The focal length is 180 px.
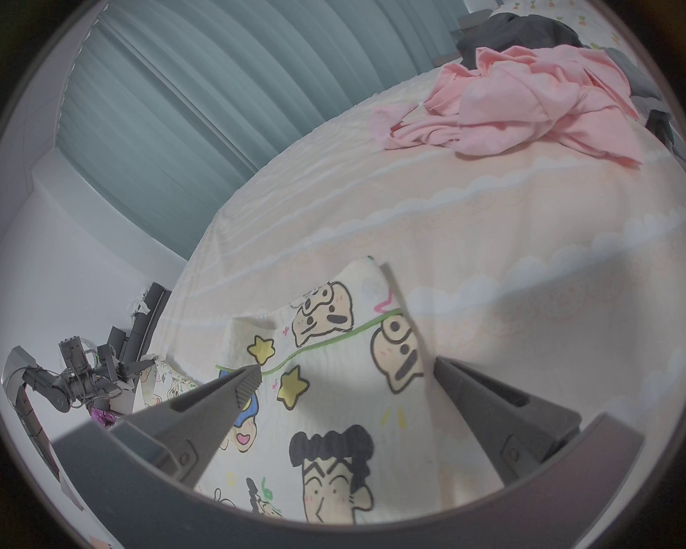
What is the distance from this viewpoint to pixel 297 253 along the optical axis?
0.186 meters

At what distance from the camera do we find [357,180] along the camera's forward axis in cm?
20.2

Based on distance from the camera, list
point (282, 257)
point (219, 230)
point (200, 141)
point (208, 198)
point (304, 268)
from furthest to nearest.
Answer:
1. point (208, 198)
2. point (200, 141)
3. point (219, 230)
4. point (282, 257)
5. point (304, 268)

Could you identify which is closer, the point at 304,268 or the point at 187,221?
the point at 304,268

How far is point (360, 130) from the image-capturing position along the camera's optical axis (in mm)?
327

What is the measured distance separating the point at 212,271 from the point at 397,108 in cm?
51.4

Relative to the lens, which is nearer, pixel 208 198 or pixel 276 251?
pixel 276 251

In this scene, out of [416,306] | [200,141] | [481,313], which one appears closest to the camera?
[481,313]

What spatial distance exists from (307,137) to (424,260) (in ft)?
2.784

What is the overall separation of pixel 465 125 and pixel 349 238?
151mm

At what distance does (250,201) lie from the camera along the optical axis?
20.79 inches

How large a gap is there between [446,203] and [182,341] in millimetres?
457

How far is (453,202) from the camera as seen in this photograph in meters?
0.112

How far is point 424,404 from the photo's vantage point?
6.5cm

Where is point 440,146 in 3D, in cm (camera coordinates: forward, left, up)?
(15.5, -10.2, 13.4)

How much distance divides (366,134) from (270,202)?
239 millimetres

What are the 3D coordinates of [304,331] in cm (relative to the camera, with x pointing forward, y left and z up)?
(11.6, 2.5, -3.7)

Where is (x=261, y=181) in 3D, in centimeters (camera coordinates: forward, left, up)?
(65.4, 32.4, 37.4)

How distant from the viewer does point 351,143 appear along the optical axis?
0.981 feet

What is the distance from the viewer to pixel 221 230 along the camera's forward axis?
1.873ft

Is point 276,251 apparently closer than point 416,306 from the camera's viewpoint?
No

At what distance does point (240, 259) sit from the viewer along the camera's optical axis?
0.283m

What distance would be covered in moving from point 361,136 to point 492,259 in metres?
0.333
